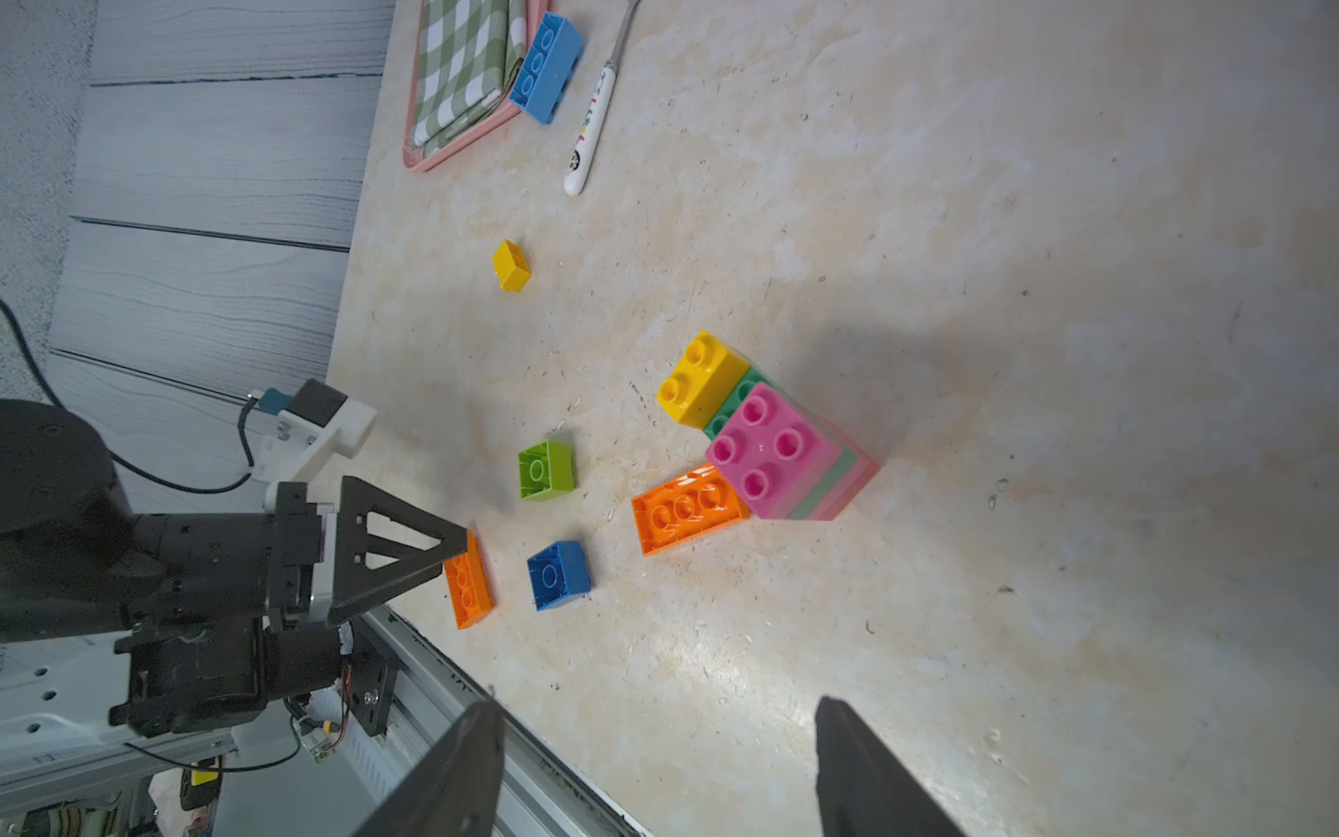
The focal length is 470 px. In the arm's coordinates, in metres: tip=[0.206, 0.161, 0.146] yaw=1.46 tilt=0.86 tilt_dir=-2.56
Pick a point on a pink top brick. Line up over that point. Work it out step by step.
Pink top brick: at (774, 455)
Where the gripper would land: (851, 616)
Error right in the image ≈ 0.000 m
Error up in the image ≈ 0.056 m
Image right, in the arm's axes = (cos(yaw), sin(yaw)) = (cos(1.46), sin(1.46)) = (0.111, 0.994)
Image up, in the arm's axes = (-sin(yaw), cos(yaw)) = (-0.994, 0.111)
Move = error right * image right + error up * image up = 0.000 * (0.111, 0.994) + 0.056 * (-0.994, 0.111) = (-0.056, 0.006) m
New position = tip + move = (0.206, 0.161) + (-0.056, 0.006) = (0.150, 0.167) m
Length of the move = sqrt((-0.056)^2 + 0.006^2) = 0.056 m
Lined up before moving (within 0.02 m)? 0.056 >= 0.02, so no
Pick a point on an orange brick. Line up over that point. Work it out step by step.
Orange brick: at (694, 503)
Where the gripper would land: (851, 616)
Error right in the image ≈ -0.071 m
Error up in the image ≈ 0.045 m
Image right, in the arm's axes = (cos(yaw), sin(yaw)) = (cos(1.46), sin(1.46)) = (0.111, 0.994)
Image up, in the arm's axes = (-sin(yaw), cos(yaw)) = (-0.994, 0.111)
Move = error right * image right + error up * image up = -0.071 * (0.111, 0.994) + 0.045 * (-0.994, 0.111) = (-0.053, -0.066) m
New position = tip + move = (0.206, 0.161) + (-0.053, -0.066) = (0.153, 0.095) m
Length of the move = sqrt((-0.053)^2 + (-0.066)^2) = 0.085 m
Lined up before moving (within 0.02 m)? 0.085 >= 0.02, so no
